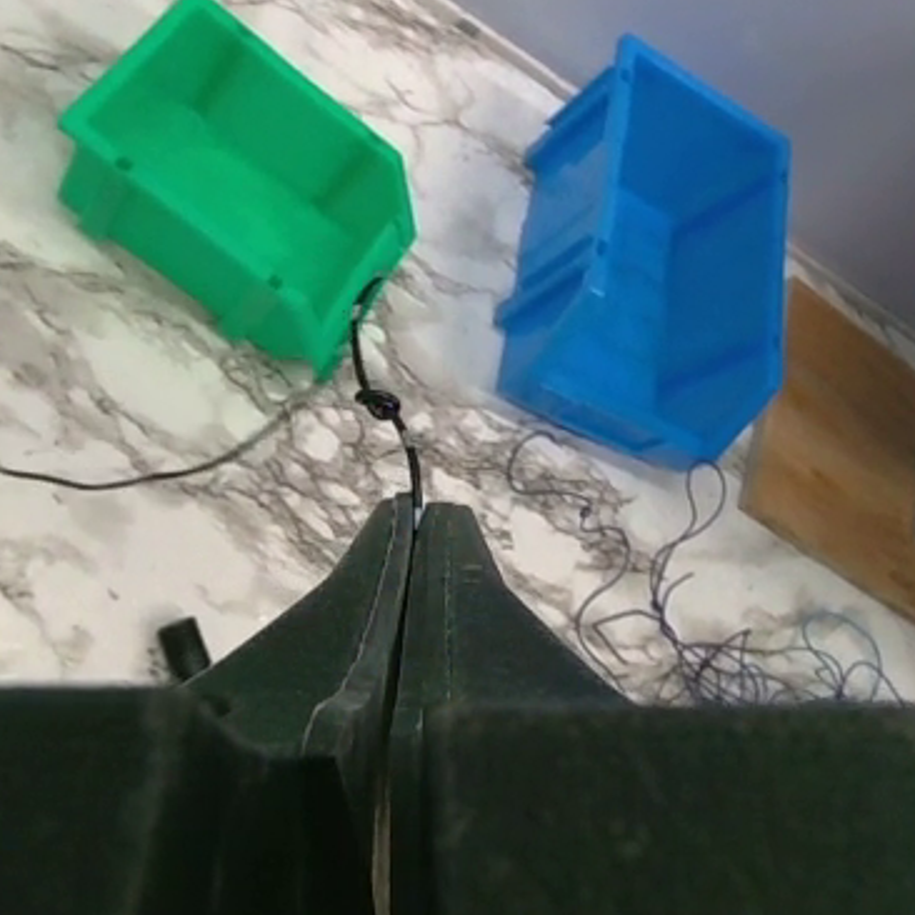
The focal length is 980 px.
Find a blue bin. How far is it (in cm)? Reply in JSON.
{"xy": [643, 316], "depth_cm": 71.9}
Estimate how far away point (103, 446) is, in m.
0.494
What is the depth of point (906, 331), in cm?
90.1
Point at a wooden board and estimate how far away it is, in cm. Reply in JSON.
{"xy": [831, 478], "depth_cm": 75.9}
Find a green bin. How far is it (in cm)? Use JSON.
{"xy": [221, 166], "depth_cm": 57.3}
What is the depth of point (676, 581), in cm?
66.4
